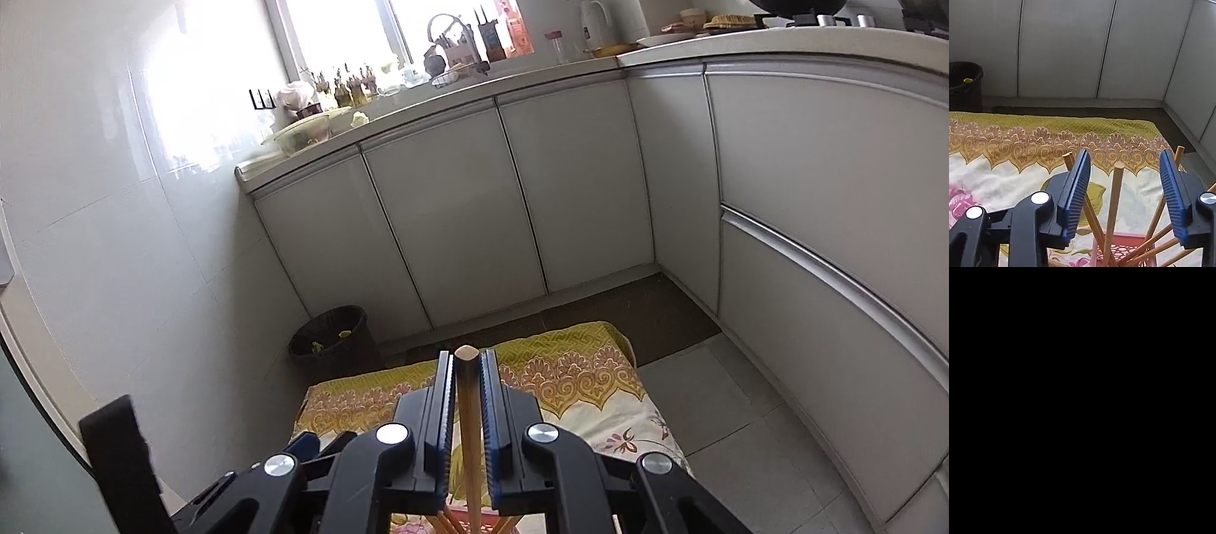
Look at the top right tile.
I need to know if the spot at (1060,3) is closer than 600 millimeters to the camera. True or false?
false

The spot at (1180,114) is how far from the camera? Measure in millimeters. A rough figure will do.
From the viewpoint of this photo, the spot at (1180,114) is 1093 millimeters away.

Which of the spot at (980,120) and the floral cloth at (956,186) is at the greater distance from the camera?
When the spot at (980,120) and the floral cloth at (956,186) are compared by camera distance, the farther is the spot at (980,120).

Camera distance of the spot at (1152,154)? Measure in millimeters. A rough figure will do.
The camera depth at the spot at (1152,154) is 524 millimeters.

What's the range from the camera to the spot at (977,196)? Measure in millimeters. A rough figure will do.
Relative to the camera, the spot at (977,196) sits at a depth of 379 millimeters.

The spot at (1085,135) vs the spot at (1062,245): is the first one nearer the camera? True or false?
false

distance from the spot at (1180,114) to the floral cloth at (956,186)? Measure in millimeters. A rough figure will do.
A string stretched from the spot at (1180,114) to the floral cloth at (956,186) would measure 1059 millimeters.

